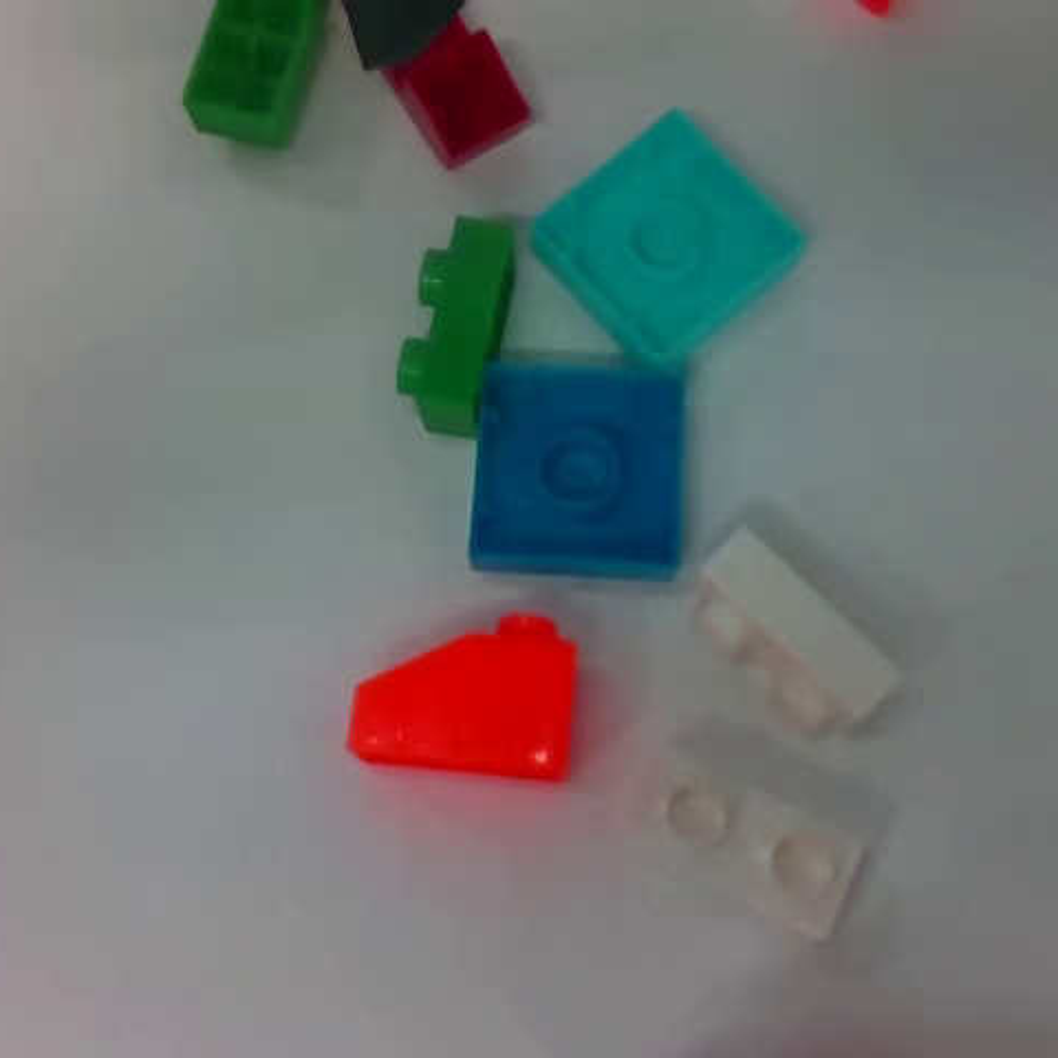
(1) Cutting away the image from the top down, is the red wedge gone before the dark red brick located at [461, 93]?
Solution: no
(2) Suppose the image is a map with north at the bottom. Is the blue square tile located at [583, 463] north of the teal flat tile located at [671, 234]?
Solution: yes
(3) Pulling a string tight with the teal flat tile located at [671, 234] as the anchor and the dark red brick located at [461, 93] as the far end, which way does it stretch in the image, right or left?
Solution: left
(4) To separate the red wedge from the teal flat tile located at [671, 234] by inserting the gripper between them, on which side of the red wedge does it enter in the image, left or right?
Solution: right
